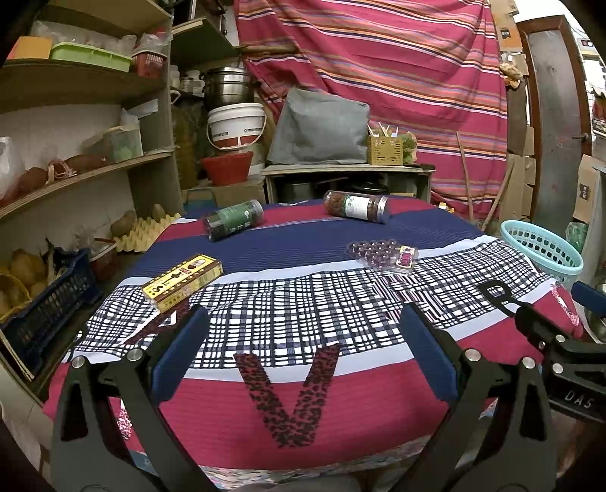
Input: Which side edge of the image, right or left, would the yellow box seen at (182, 283) reach if pushed sideways along the longest route out? Return JSON.
Output: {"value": "right"}
Input: Would a rightward swipe starting at the green jar seen at (234, 225), as seen by the camera, head toward the brown jar seen at (357, 207)? Return JSON.
Output: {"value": "yes"}
Input: If we want the green jar seen at (234, 225) and the brown jar seen at (357, 207) less likely to touch, which way should the green jar seen at (234, 225) be nudged sideways in the picture, left or right? Return JSON.
Output: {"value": "left"}
